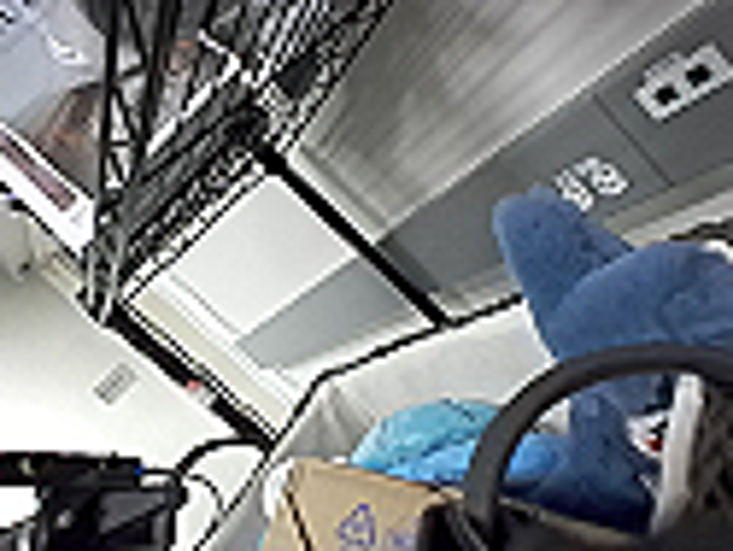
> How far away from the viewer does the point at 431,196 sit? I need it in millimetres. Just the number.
728
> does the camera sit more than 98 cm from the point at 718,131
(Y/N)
N
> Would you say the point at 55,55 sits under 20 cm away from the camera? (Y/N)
N
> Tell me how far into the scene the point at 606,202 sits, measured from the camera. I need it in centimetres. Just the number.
52
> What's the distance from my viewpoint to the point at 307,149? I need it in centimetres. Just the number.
82
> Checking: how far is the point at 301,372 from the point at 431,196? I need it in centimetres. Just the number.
97
